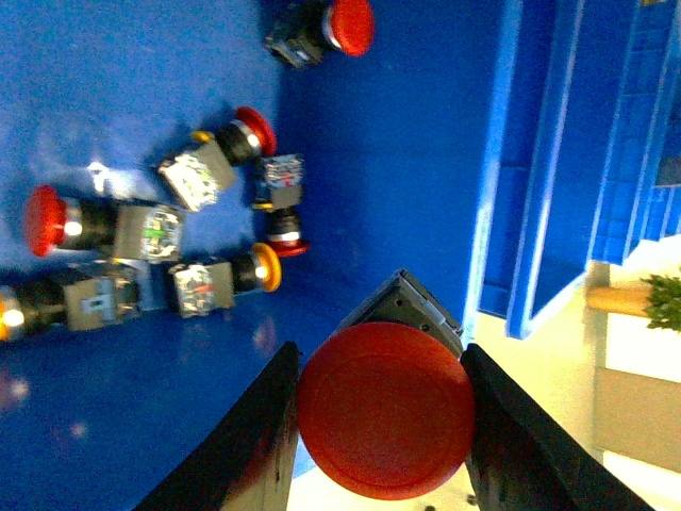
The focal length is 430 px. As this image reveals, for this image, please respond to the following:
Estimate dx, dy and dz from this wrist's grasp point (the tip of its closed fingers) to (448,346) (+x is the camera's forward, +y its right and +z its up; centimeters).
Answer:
(0.3, 1.8, 0.0)

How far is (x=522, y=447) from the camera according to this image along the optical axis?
0.067 m

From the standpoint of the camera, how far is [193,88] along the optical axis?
281mm

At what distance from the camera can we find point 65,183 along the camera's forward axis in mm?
239

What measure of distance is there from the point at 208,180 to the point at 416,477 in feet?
0.764

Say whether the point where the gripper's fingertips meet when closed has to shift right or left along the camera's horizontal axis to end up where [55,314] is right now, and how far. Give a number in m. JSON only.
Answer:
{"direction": "left", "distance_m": 0.155}

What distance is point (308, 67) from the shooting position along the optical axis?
315mm

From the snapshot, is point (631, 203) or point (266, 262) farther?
point (631, 203)

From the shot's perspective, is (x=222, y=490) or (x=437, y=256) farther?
(x=437, y=256)

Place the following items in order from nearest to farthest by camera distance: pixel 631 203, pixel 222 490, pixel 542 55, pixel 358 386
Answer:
1. pixel 222 490
2. pixel 358 386
3. pixel 542 55
4. pixel 631 203

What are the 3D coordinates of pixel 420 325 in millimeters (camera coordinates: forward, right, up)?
(107, 20, -16)

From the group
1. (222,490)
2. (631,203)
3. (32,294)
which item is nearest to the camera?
(222,490)

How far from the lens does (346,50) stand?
0.887 ft

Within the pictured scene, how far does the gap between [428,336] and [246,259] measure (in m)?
0.242

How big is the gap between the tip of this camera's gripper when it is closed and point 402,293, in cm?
1.6

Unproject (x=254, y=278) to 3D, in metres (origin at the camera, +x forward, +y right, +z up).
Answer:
(0.311, -0.062, -0.012)

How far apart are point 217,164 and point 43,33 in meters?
0.109

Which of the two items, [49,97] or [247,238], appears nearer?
[49,97]

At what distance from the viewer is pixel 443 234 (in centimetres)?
26.7

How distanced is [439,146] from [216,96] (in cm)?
15.7

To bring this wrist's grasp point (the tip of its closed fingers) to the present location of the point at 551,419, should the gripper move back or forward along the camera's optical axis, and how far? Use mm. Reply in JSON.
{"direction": "back", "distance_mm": 30}

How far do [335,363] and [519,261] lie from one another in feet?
0.915

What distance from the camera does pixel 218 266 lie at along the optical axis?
0.948 ft

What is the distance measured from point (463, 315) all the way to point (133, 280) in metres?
0.199

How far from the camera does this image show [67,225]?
218mm

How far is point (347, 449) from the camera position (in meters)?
0.083

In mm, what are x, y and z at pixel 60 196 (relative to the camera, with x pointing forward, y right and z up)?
(238, -158, 37)
